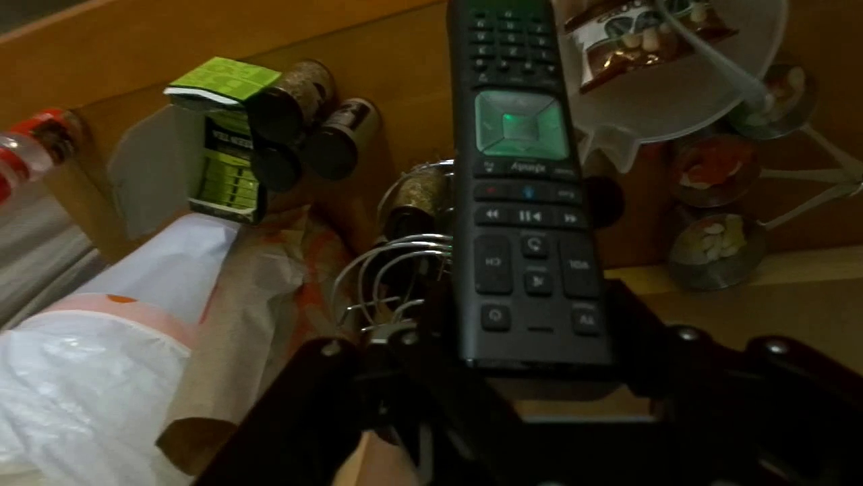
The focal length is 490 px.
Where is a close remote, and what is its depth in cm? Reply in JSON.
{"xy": [526, 268], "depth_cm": 14.5}
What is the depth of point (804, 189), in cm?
45.3
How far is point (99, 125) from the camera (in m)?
0.57
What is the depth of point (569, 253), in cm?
14.9
